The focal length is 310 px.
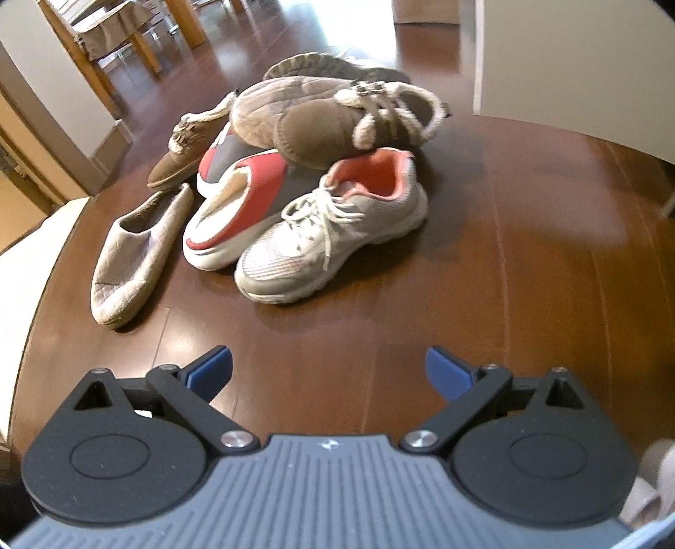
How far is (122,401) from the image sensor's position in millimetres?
63

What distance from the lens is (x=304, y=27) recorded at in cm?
86.8

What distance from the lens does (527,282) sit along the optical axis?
31.3cm

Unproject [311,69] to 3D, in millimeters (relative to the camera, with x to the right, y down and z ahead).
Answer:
(-26, -312, 408)

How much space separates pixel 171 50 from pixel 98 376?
6.201ft

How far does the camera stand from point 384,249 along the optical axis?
37.4 cm

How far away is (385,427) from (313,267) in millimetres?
180

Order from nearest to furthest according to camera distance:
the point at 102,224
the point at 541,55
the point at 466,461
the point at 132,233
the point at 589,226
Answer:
1. the point at 466,461
2. the point at 541,55
3. the point at 589,226
4. the point at 132,233
5. the point at 102,224

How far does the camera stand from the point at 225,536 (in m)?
0.032

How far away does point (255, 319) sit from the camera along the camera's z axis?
0.369 metres

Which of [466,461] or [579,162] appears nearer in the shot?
[466,461]

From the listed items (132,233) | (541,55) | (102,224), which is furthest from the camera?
(102,224)

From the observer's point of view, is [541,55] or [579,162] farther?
[579,162]

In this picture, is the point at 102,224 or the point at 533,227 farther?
the point at 102,224

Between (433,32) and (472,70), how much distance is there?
272 millimetres

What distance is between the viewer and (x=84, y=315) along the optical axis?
45.2cm

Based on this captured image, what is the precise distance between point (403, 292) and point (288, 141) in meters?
0.209

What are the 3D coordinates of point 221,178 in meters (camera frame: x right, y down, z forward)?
(-0.159, -0.142, 0.435)

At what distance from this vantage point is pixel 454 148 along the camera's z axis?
1.402 ft

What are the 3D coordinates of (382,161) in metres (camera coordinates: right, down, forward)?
(0.060, -0.126, 0.336)

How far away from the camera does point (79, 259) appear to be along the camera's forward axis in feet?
1.753

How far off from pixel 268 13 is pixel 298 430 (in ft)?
5.536

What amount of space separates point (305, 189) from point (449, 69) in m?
0.489
